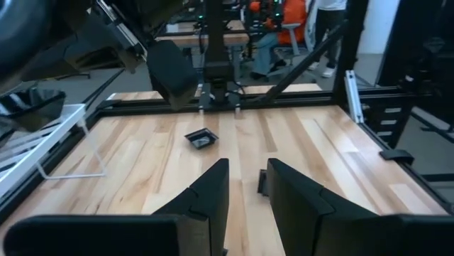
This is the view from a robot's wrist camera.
> How far are you from the rack at <29, 146>? Measure from the fingertips. In cm, please.
Something like 34.8 cm.
